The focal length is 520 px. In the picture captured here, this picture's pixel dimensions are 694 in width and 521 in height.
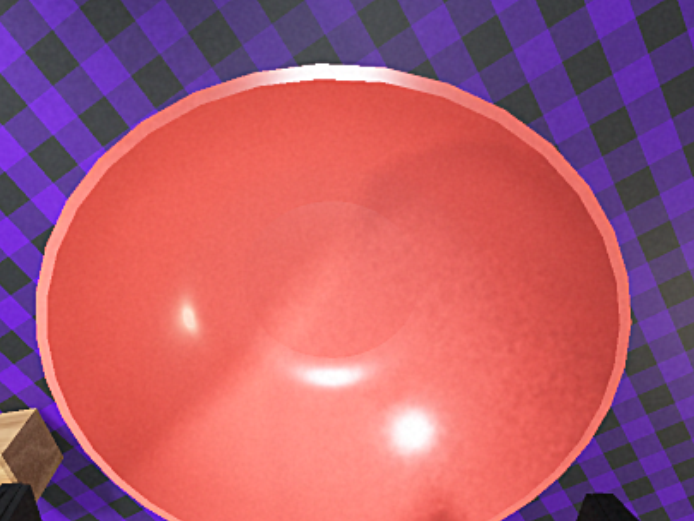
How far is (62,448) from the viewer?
23.8cm

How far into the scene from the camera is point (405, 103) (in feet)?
0.451

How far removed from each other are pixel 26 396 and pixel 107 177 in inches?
5.92

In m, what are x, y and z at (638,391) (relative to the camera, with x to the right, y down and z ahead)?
(0.125, 0.057, 0.231)

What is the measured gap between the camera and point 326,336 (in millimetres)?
211

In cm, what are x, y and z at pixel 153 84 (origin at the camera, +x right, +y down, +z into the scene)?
(-6.5, -5.9, 17.2)

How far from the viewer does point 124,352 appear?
17.7 cm

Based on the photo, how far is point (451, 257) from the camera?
19.4 cm

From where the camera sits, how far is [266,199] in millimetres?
184

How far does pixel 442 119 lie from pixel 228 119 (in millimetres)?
58

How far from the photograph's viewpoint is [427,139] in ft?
0.514

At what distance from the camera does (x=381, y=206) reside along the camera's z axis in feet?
0.614
